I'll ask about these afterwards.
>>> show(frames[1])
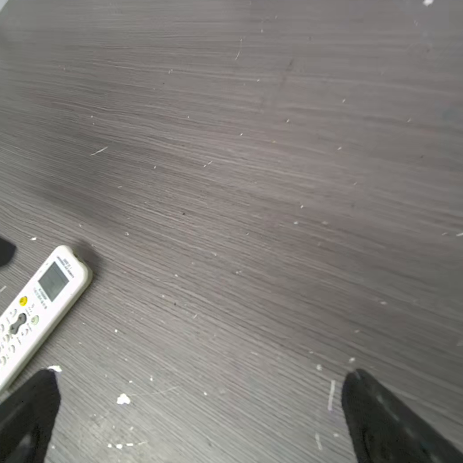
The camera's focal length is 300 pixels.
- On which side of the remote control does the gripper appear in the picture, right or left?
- Right.
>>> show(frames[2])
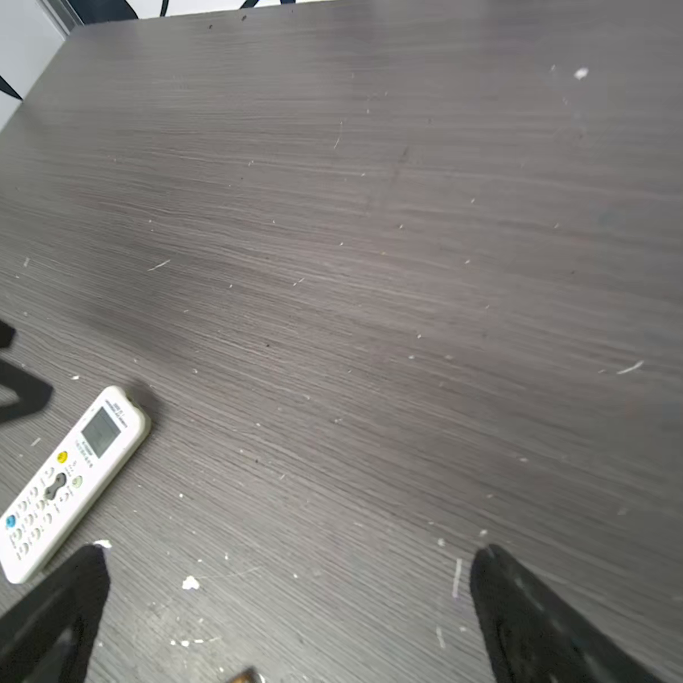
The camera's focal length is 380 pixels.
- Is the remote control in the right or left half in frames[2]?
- Left.
